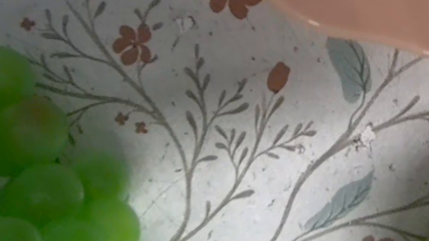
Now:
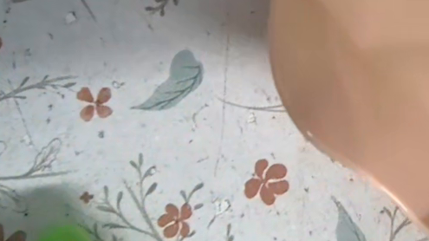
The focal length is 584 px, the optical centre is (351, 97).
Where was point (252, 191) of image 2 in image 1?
[219, 3]
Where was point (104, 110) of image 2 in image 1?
out of view
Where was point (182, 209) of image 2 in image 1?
[139, 30]
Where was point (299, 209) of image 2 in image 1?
[278, 22]
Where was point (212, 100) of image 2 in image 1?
out of view
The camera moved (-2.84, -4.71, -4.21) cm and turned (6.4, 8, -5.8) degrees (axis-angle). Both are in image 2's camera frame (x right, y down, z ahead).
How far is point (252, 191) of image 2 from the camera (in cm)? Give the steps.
In image 1: (219, 3)
Lens distortion: small, but non-square pixels can throw off triangulation
Depth by eye ≈ 22.6 cm
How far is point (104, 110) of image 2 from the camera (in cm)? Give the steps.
In image 1: out of view, so can't triangulate
Depth by eye ≈ 21.2 cm
